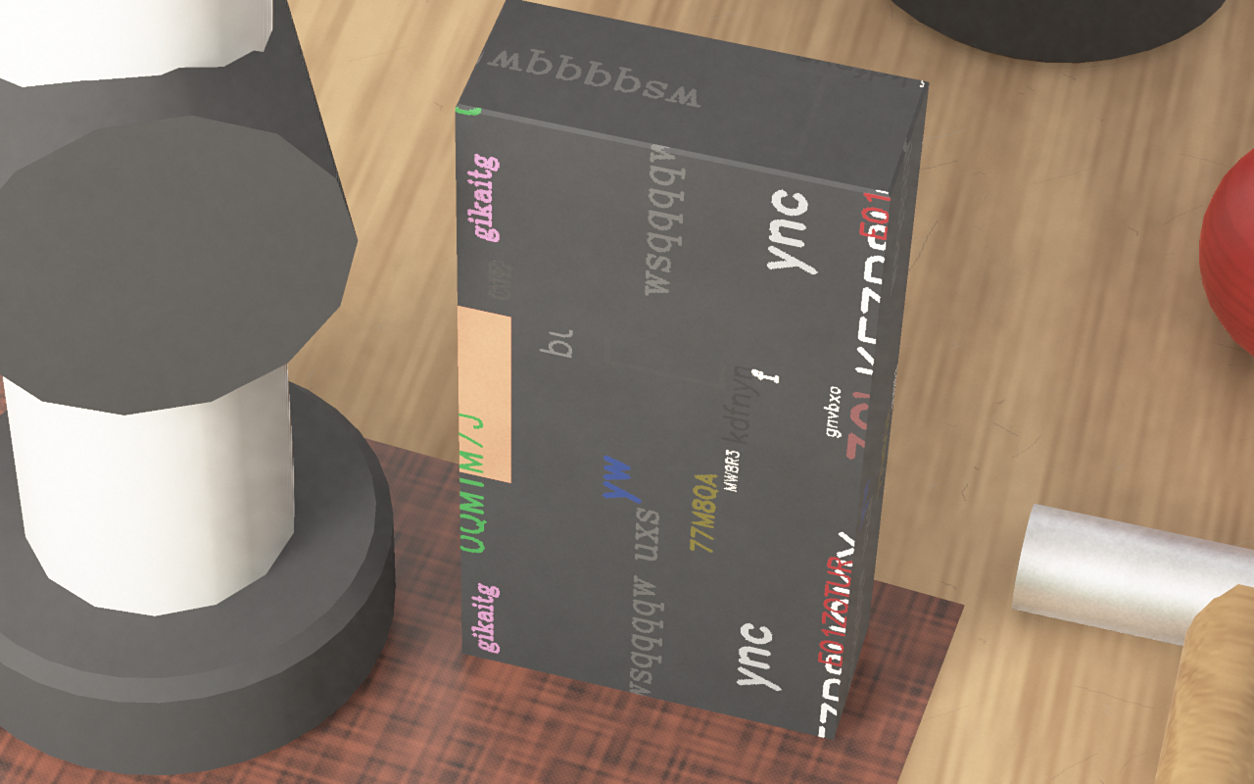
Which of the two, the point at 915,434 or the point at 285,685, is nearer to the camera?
the point at 285,685

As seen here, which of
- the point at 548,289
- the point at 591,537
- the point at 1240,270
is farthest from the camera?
the point at 1240,270

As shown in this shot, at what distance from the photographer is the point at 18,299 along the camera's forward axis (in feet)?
2.46

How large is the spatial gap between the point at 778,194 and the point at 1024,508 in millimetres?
201

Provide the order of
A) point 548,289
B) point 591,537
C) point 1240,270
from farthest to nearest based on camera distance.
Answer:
point 1240,270
point 591,537
point 548,289

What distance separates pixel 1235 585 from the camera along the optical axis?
2.889ft

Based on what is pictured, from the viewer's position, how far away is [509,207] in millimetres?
779

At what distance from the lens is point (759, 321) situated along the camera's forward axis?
0.78 meters

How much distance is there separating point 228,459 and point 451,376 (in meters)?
0.14

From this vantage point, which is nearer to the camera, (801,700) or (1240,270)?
(801,700)

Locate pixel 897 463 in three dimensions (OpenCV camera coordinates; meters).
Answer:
(0.069, 0.018, 0.940)

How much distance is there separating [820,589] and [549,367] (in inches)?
3.32

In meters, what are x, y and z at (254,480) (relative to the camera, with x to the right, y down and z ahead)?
(-0.085, 0.020, 0.837)

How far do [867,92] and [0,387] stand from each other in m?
0.29

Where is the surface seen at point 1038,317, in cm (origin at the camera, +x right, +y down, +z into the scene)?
(11.0, -2.0, 97.8)

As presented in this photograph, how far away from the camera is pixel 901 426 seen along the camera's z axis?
94.9 centimetres

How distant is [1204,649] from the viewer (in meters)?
0.87

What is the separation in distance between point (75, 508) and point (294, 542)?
0.06 meters

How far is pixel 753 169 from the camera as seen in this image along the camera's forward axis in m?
0.75

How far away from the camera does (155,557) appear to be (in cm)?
83.8

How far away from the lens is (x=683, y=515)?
83.4cm

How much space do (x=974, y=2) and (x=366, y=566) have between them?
0.28m
